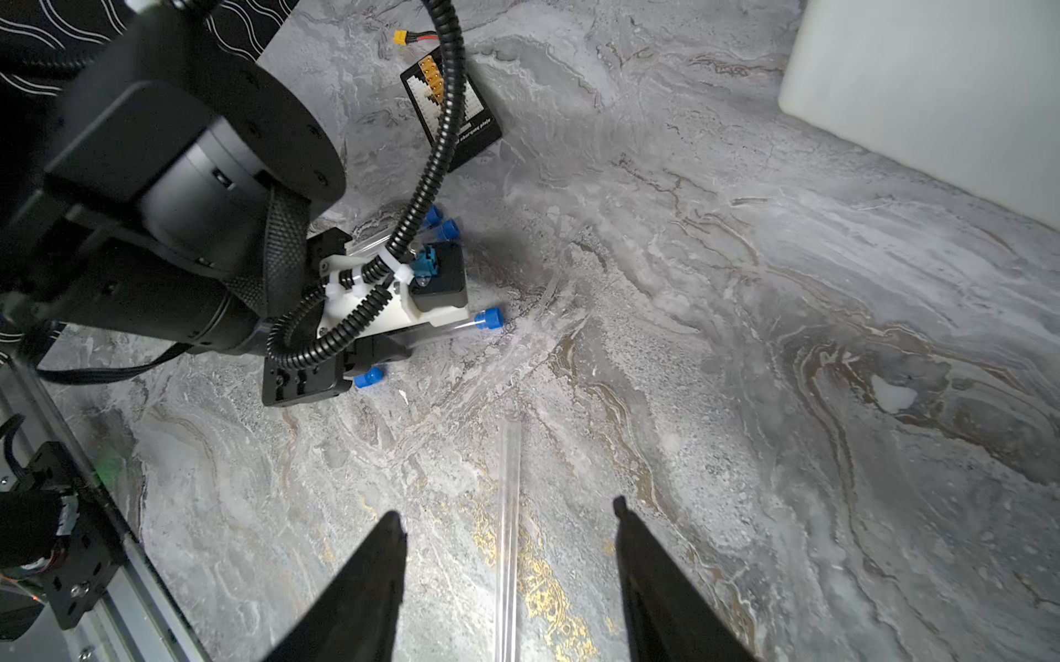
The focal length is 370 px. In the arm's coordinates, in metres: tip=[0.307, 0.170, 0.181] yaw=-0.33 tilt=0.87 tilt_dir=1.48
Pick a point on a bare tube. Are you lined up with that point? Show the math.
Bare tube: at (508, 459)
Where the gripper would land, going straight down: (582, 502)
Offset right in the image ~ -0.051 m
Offset up in the image ~ 0.026 m
Image right, in the arm's axes = (cos(yaw), sin(yaw)) = (cos(-0.33), sin(-0.33)) = (0.946, -0.324)
Image up, in the arm's axes = (-sin(yaw), cos(yaw)) = (0.324, 0.946)
Move = offset right * image right + offset up * image up = -0.051 * (0.946, -0.324) + 0.026 * (0.324, 0.946) = (-0.040, 0.041) m
Goal = tip + move = (0.307, 0.170) + (-0.040, 0.041) = (0.267, 0.211) m
Length of the move = sqrt((-0.040)**2 + 0.041**2) = 0.057 m
Lined up (within 0.02 m)? 0.057 >= 0.02, so no
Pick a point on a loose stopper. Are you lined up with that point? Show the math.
Loose stopper: at (369, 377)
Where the gripper would land, going straight down: (582, 502)
Offset right in the image ~ -0.166 m
Offset up in the image ~ 0.084 m
Image right, in the arm's axes = (cos(yaw), sin(yaw)) = (cos(-0.33), sin(-0.33)) = (0.946, -0.324)
Image up, in the arm's axes = (-sin(yaw), cos(yaw)) = (0.324, 0.946)
Move = offset right * image right + offset up * image up = -0.166 * (0.946, -0.324) + 0.084 * (0.324, 0.946) = (-0.130, 0.133) m
Goal = tip + move = (0.307, 0.170) + (-0.130, 0.133) = (0.177, 0.303) m
Length of the move = sqrt((-0.130)**2 + 0.133**2) = 0.186 m
Lined up (within 0.02 m)? 0.186 >= 0.02, so no
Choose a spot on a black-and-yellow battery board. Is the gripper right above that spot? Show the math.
Black-and-yellow battery board: at (422, 95)
Where the gripper would land, going straight down: (582, 502)
Offset right in the image ~ -0.146 m
Offset up in the image ~ 0.368 m
Image right, in the arm's axes = (cos(yaw), sin(yaw)) = (cos(-0.33), sin(-0.33)) = (0.946, -0.324)
Image up, in the arm's axes = (-sin(yaw), cos(yaw)) = (0.324, 0.946)
Move = offset right * image right + offset up * image up = -0.146 * (0.946, -0.324) + 0.368 * (0.324, 0.946) = (-0.019, 0.395) m
Goal = tip + move = (0.307, 0.170) + (-0.019, 0.395) = (0.288, 0.565) m
Length of the move = sqrt((-0.019)**2 + 0.395**2) = 0.395 m
Lined up (within 0.02 m)? 0.395 >= 0.02, so no
